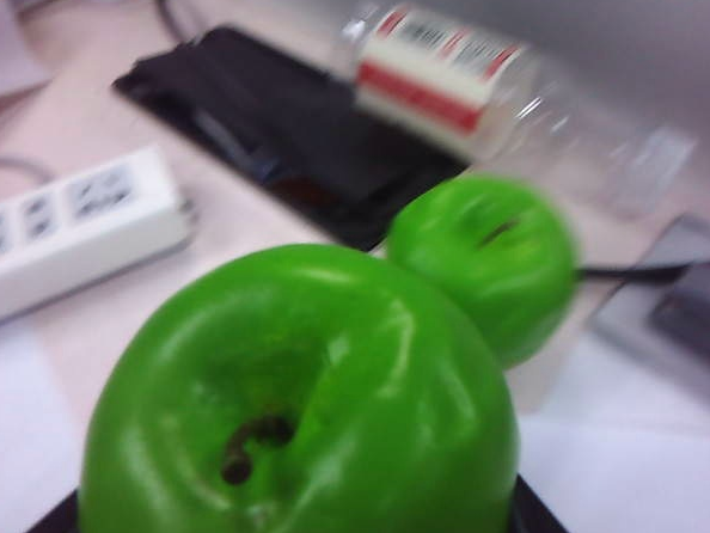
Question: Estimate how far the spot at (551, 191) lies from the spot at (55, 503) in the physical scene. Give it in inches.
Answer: 11.3 inches.

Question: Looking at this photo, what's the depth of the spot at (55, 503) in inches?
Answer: 8.9 inches.

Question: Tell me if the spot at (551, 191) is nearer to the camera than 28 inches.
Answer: Yes.

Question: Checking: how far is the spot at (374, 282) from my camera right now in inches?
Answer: 3.6 inches.

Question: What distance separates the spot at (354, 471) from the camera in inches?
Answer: 2.8 inches.

